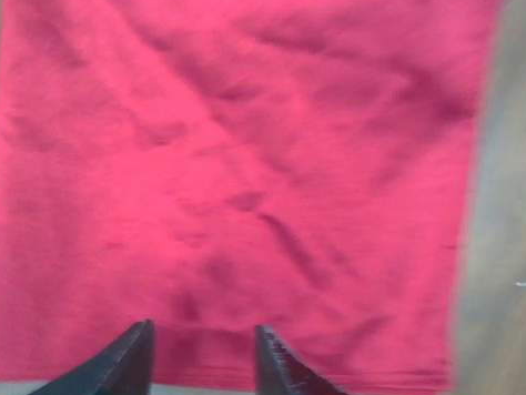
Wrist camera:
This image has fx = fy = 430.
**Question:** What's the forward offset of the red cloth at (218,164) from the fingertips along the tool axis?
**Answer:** About 9.7 centimetres

